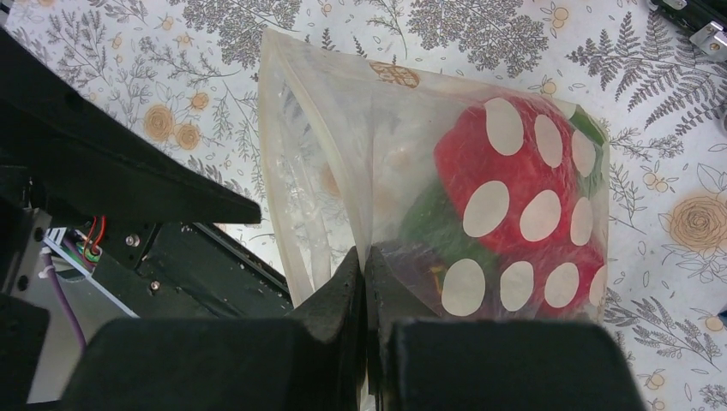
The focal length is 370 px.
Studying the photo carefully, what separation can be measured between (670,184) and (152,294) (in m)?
0.494

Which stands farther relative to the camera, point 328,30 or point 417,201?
point 328,30

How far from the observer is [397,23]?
0.331 m

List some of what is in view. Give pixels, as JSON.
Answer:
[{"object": "zip-top bag", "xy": [343, 154]}]

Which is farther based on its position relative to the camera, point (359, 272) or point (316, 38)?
point (316, 38)

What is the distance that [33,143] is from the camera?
11.4cm

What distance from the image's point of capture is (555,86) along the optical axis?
301mm

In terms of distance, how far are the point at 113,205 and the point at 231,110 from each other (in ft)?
0.811

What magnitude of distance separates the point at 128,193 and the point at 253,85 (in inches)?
9.97

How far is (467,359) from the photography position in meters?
0.032

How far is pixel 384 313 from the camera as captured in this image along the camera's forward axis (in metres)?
0.081

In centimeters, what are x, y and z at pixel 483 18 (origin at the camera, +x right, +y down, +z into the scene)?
(9.9, -16.3, 31.3)

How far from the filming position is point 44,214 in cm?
15.1

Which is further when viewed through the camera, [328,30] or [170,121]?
[170,121]

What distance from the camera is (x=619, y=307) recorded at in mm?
295

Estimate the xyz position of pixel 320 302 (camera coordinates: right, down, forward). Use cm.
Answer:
(-1.1, 2.2, 8.9)

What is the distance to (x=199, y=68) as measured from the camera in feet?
1.253

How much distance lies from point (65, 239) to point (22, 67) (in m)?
0.422
